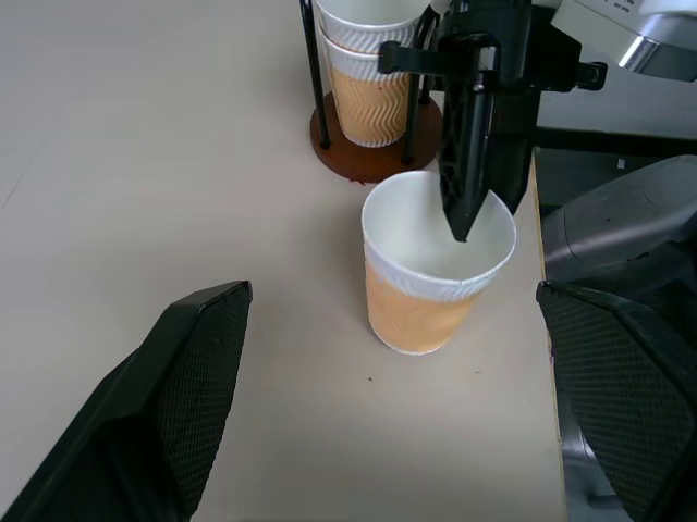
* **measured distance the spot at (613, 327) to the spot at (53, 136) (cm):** 41.6
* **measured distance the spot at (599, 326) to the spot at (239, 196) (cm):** 27.7
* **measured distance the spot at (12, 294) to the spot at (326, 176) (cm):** 23.0
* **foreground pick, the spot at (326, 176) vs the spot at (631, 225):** spot at (326, 176)
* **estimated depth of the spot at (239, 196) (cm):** 31.7
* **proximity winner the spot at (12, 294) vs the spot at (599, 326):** spot at (599, 326)
